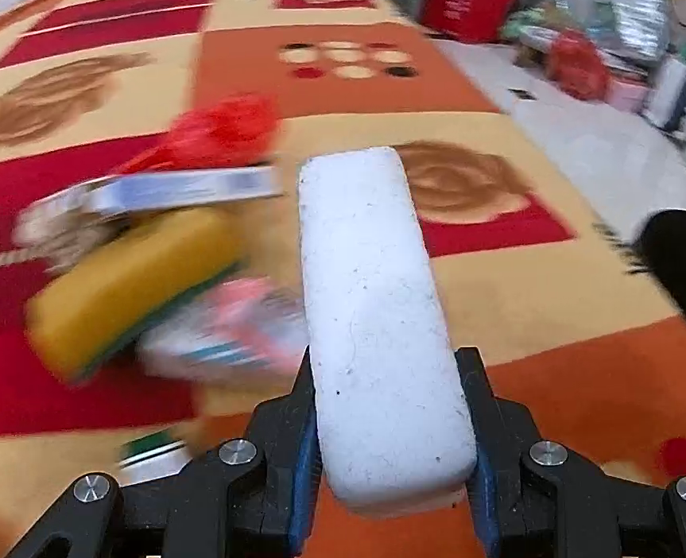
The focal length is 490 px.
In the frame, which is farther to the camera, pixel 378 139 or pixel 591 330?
pixel 378 139

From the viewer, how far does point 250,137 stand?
324 mm

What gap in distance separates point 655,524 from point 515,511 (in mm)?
24

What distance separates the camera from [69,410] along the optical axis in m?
0.209

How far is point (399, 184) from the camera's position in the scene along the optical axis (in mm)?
116

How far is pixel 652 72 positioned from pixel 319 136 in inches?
80.24

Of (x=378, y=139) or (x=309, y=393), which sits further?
(x=378, y=139)

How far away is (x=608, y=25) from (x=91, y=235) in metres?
2.256

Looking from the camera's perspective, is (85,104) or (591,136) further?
(591,136)

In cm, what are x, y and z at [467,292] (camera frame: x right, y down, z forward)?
(7.3, 0.8, 28.4)

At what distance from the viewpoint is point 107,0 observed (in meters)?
0.669

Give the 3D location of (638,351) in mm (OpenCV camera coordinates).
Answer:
(178, 47, 257)

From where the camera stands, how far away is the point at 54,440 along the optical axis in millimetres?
197

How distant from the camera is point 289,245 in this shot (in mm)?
301

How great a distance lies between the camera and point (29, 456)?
0.188 m

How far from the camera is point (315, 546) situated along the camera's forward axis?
0.180 metres

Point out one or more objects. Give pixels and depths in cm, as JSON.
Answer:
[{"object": "long white foam block", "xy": [374, 315], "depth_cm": 9.7}, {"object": "yellow sponge", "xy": [135, 291], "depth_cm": 19.2}]

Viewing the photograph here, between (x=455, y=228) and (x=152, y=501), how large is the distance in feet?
0.929
